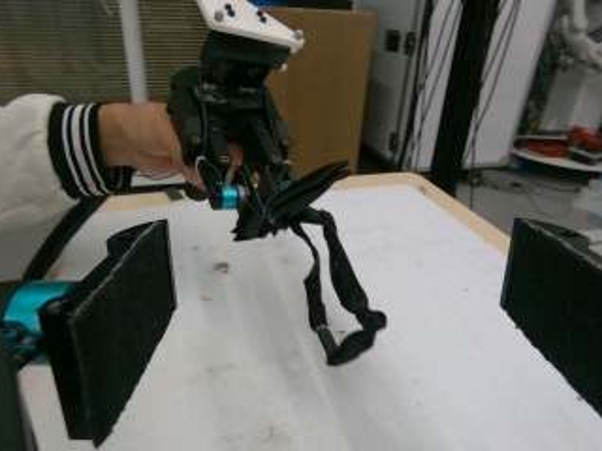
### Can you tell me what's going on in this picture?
A person in a white sleeve with a striped black cuff is using a hand-held gripper to hold a black fabric item with a looped strap over a white table, while another gripper's open jaws frame the view.

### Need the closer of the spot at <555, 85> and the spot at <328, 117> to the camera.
spot at <328, 117>

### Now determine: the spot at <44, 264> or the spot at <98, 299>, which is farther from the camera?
spot at <44, 264>

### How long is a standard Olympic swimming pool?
50 metres

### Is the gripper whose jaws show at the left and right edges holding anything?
No, its dark jaws are wide open with nothing between them.

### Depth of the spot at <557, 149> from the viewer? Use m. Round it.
2.6

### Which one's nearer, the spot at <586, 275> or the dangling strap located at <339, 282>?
spot at <586, 275>

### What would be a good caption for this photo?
A hand-held gripper lifts a black strappy fabric item above a white tabletop.

